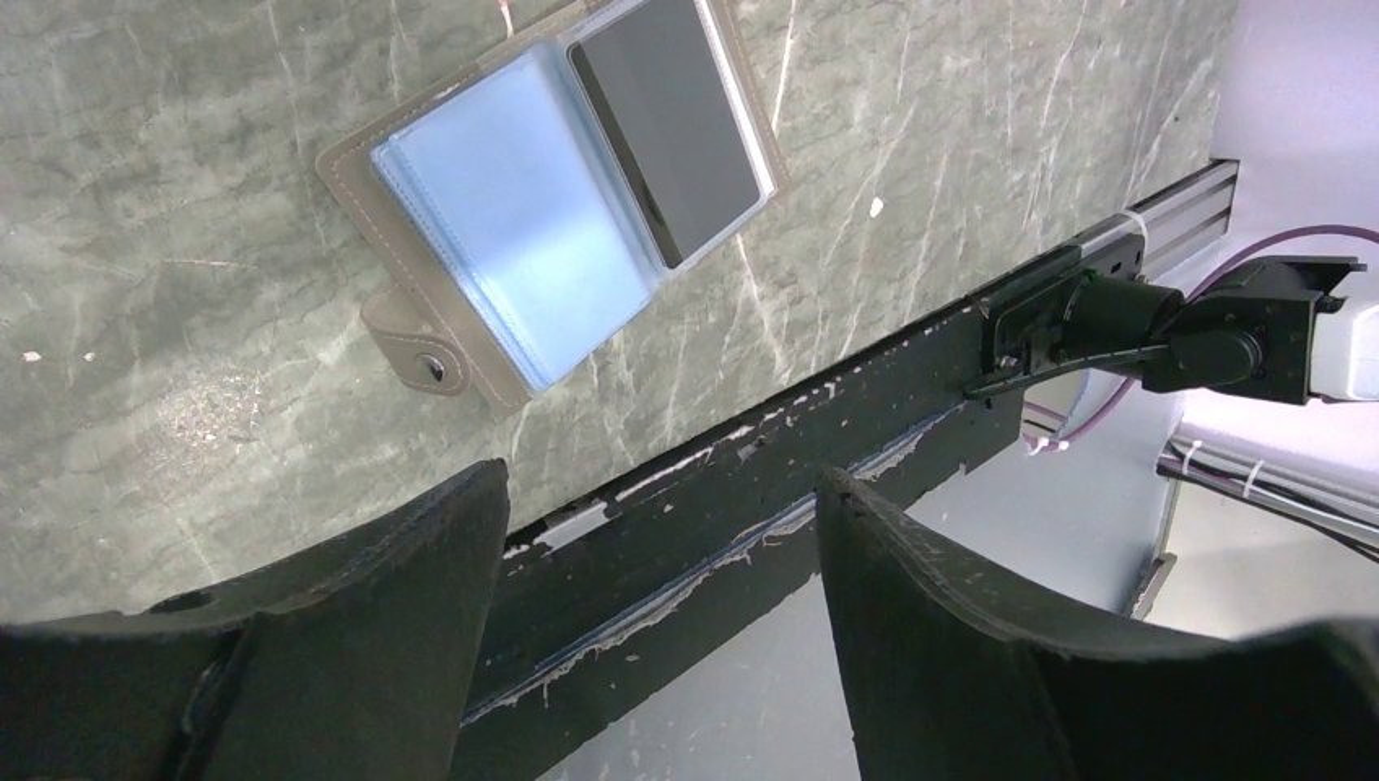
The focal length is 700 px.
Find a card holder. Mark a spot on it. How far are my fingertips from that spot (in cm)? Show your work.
Where the fingertips would meet: at (658, 477), depth: about 14.9 cm
Card holder: at (495, 186), depth: about 21.9 cm
Ahead = object depth - fingertip depth = 21.9 - 14.9 = 7.0 cm
Right of the fingertips: about -5.4 cm
Down from the fingertips: about -8.3 cm
Distance = sqrt(ahead^2 + right^2 + down^2) = sqrt(7.0^2 + (-5.4)^2 + (-8.3)^2) = 12.1 cm
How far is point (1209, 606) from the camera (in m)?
0.897
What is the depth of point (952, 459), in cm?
46.1
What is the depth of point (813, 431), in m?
0.372
